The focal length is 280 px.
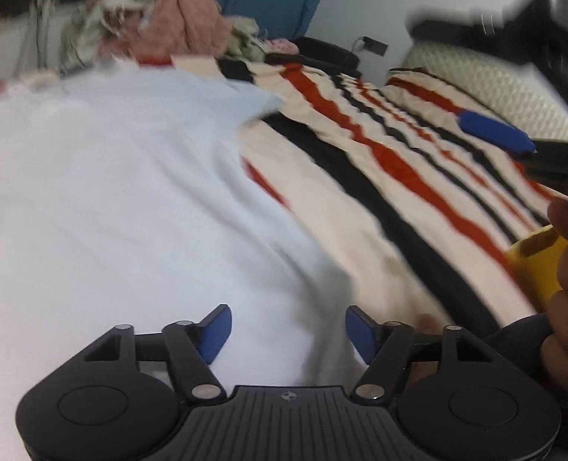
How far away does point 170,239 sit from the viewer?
204 mm

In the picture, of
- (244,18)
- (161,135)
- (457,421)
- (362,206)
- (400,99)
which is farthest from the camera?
(244,18)

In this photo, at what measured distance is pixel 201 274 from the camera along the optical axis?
0.193m

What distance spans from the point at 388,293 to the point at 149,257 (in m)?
0.211

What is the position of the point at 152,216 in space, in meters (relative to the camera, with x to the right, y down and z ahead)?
(-0.109, -0.013, 0.213)

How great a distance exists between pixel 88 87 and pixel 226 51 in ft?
3.380

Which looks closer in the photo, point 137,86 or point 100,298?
point 100,298

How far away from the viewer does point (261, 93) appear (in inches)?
19.67

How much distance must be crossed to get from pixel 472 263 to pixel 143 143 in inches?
18.47

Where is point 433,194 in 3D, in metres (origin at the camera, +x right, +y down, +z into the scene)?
(0.286, -0.073, 0.479)

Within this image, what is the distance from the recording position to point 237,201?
0.263 meters

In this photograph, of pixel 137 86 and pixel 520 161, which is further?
pixel 137 86

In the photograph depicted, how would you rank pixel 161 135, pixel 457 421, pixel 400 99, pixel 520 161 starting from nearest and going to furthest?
pixel 457 421
pixel 520 161
pixel 161 135
pixel 400 99

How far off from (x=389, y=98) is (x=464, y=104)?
34.9 centimetres

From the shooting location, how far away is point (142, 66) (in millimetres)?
512

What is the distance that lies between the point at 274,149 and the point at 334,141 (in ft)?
0.445

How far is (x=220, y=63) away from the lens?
64.1cm

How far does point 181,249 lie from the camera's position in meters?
0.201

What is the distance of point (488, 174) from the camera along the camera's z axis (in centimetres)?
78.6

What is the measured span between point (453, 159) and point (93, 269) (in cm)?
90.7

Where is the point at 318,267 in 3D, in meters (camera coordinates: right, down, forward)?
(0.030, 0.031, 0.236)

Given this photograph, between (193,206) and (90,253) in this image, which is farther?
(193,206)

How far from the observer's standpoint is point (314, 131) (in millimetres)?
500
